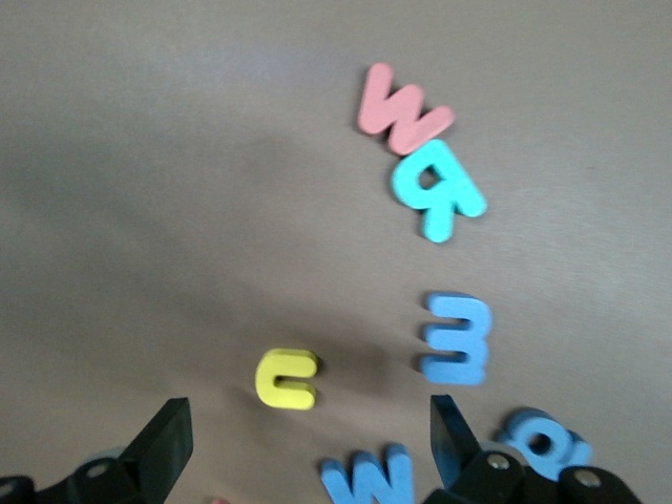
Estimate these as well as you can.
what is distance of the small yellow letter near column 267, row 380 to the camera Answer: Roughly 16.7 centimetres
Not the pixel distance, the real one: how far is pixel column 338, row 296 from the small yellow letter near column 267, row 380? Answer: Roughly 4.5 centimetres
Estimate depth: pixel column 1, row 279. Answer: Roughly 17.2 centimetres
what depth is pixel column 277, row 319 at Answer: Roughly 17.1 centimetres
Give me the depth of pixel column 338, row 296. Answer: Roughly 16.9 centimetres
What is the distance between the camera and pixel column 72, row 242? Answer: Roughly 16.9 centimetres
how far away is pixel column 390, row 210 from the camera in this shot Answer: Roughly 16.4 centimetres
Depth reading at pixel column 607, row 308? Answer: Roughly 16.7 centimetres
